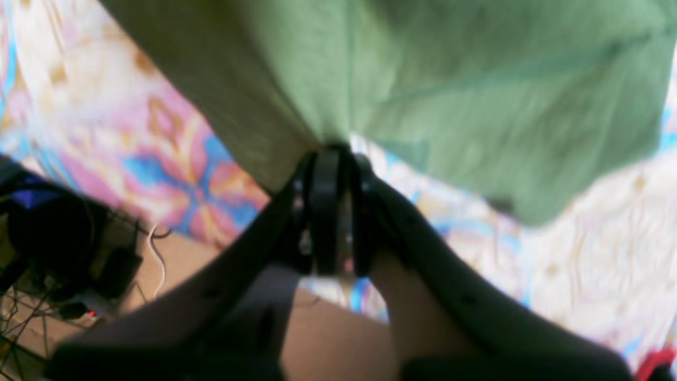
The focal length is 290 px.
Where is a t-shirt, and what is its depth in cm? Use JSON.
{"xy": [449, 80], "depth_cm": 10.3}
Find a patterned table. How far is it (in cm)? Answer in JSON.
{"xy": [184, 175], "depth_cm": 11.1}
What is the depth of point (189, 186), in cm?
11.3
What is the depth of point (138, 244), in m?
0.930
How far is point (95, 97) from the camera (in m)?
0.099
